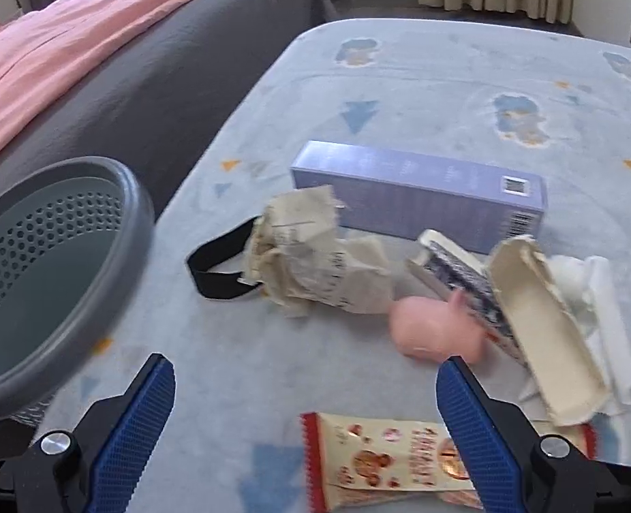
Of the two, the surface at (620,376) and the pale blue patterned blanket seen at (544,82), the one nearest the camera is the surface at (620,376).
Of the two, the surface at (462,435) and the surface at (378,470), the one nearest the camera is the surface at (462,435).
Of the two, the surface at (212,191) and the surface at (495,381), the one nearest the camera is the surface at (495,381).
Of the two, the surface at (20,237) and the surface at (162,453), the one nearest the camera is the surface at (162,453).
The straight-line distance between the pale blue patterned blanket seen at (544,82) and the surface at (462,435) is 402 mm.
